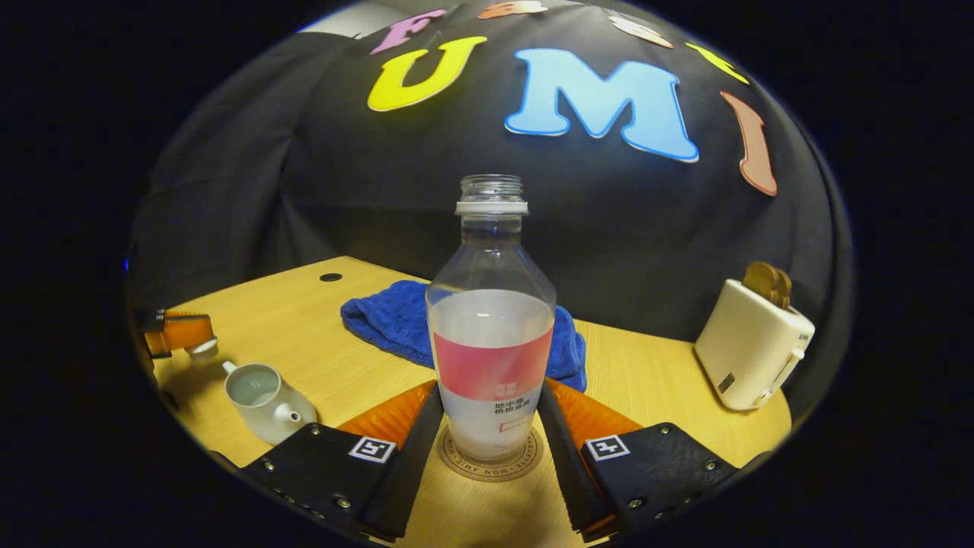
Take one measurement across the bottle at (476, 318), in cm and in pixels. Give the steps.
Real size: about 5.1 cm
Opposite edges: (428, 318), (553, 318)
Apparent size = 553 - 428 = 125 px
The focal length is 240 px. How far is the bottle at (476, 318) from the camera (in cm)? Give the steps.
Distance from the camera = focal length * real size / apparent size = 240 * 5.1 / 125 = 9.8 cm
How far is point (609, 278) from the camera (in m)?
0.39
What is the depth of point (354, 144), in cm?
49.4
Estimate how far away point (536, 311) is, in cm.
9.3
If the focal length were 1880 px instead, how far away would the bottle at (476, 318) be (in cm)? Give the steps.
Distance from the camera = focal length * real size / apparent size = 1880 * 5.1 / 125 = 76.7 cm
